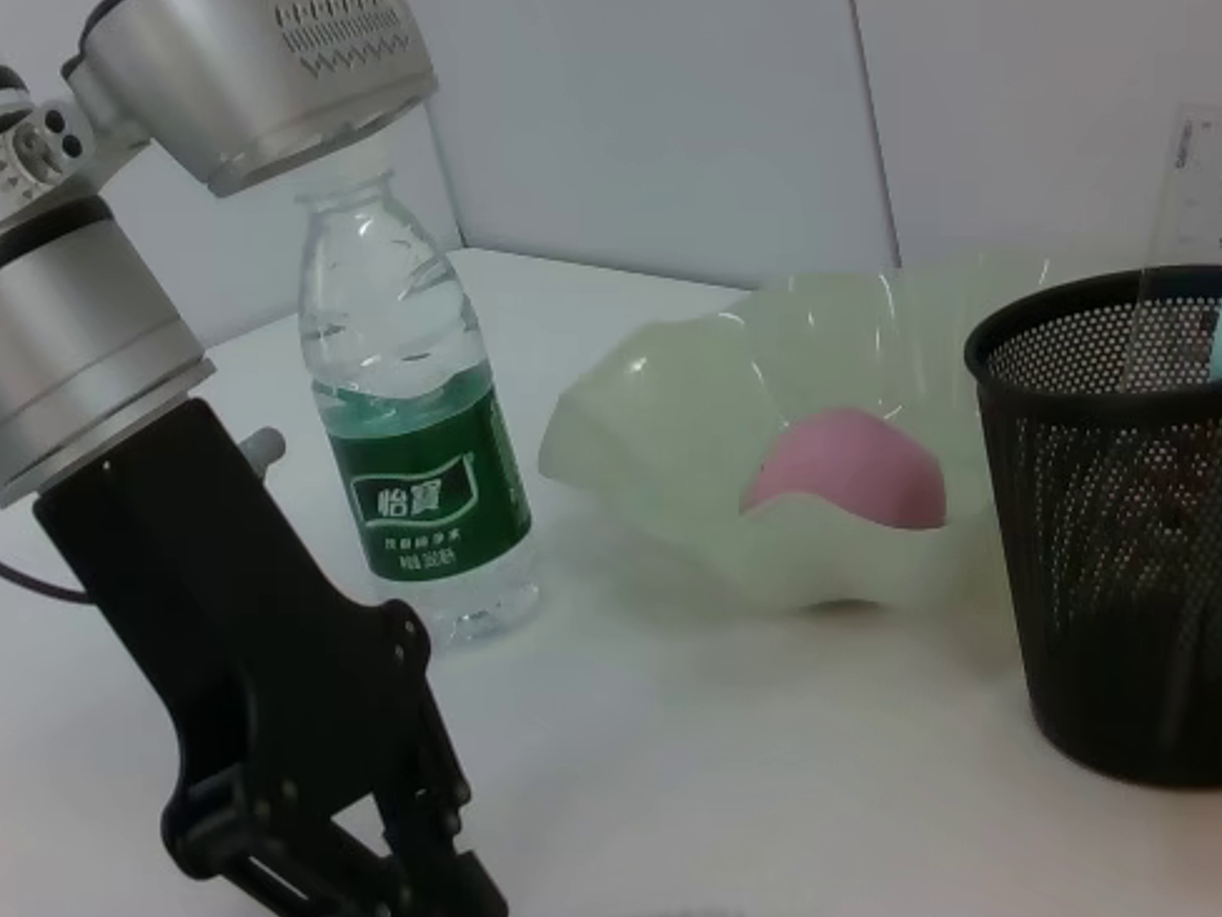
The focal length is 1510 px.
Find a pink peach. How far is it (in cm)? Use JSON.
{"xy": [845, 472], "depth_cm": 46.4}
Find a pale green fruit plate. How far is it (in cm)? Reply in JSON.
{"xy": [699, 462], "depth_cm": 56.9}
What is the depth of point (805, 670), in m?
0.449
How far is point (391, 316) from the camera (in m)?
0.480
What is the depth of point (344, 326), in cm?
48.3
